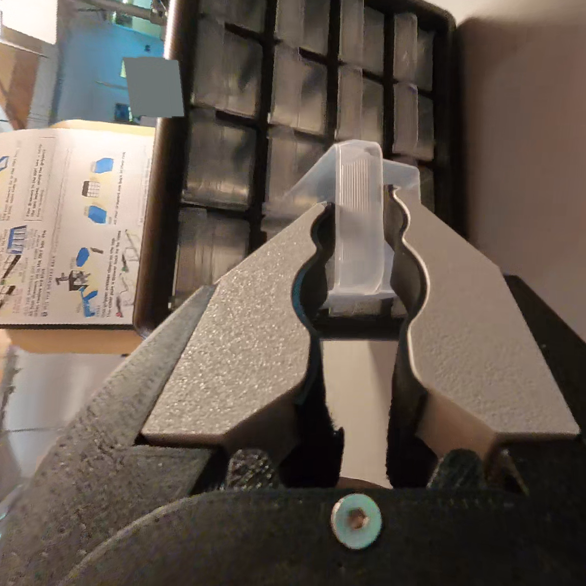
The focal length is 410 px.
the spot at pixel (x=19, y=287) or the spot at pixel (x=209, y=317) in front: the spot at pixel (x=209, y=317)
distance camera to the spot at pixel (x=41, y=150): 64.2 centimeters
measured depth of the spot at pixel (x=111, y=217): 63.3 centimeters
the spot at pixel (x=229, y=120) observed depth: 24.7 centimeters
distance camera to the spot at pixel (x=283, y=401): 7.3 centimeters
